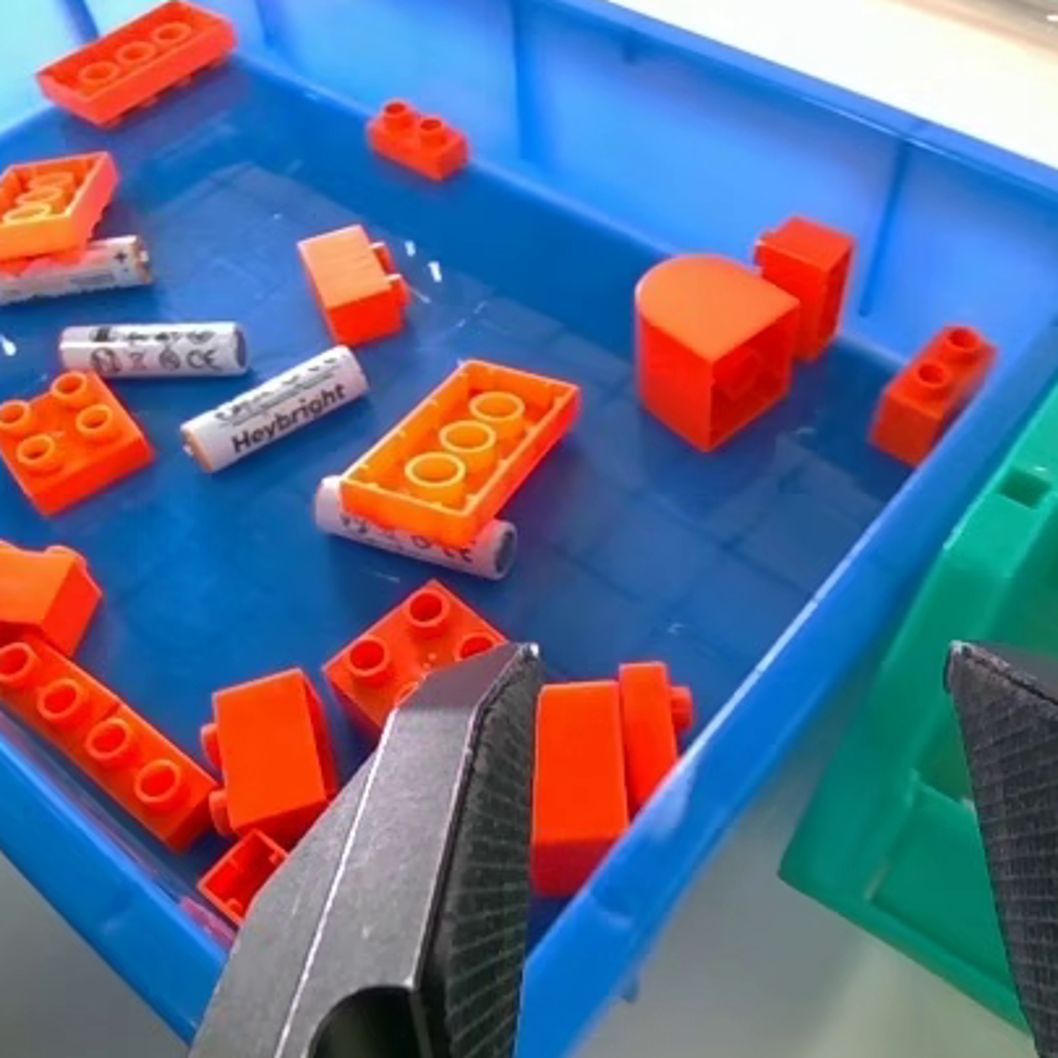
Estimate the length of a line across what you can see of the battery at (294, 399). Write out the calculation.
True size ≈ 4.9 cm
Opposite edges: (188, 454), (360, 366)
Size in pixels = sqrt((360 - 188)^2 + (454 - 366)^2) = 193 px
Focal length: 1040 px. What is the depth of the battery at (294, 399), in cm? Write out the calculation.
Distance = focal length * true size / size in pixels = 1040 * 4.9 / 193 = 26.4 cm
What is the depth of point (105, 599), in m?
0.24
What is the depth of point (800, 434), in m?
0.26
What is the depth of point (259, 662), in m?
0.23
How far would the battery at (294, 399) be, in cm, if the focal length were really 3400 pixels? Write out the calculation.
Distance = focal length * true size / size in pixels = 3400 * 4.9 / 193 = 86.3 cm
